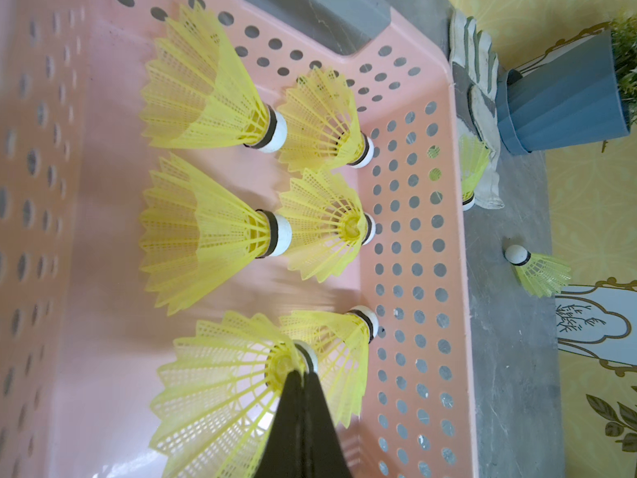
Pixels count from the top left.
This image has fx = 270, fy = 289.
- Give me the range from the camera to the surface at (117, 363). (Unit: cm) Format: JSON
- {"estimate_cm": 12.6}
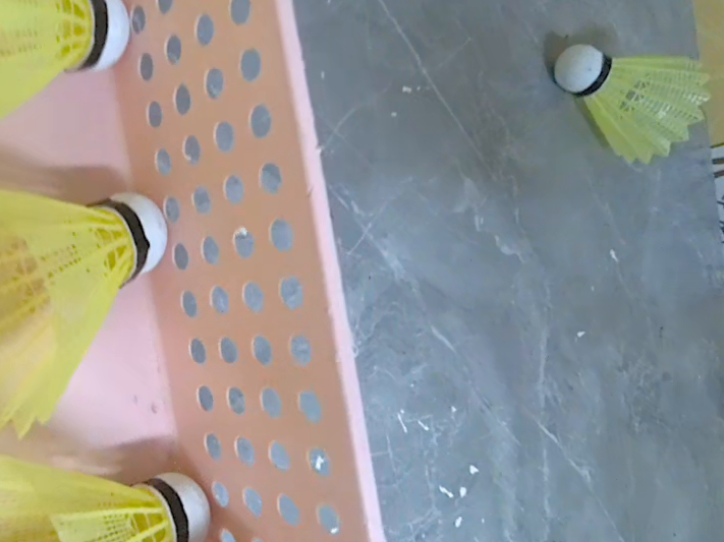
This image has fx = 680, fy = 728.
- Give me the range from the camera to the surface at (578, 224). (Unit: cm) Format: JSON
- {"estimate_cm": 46.4}
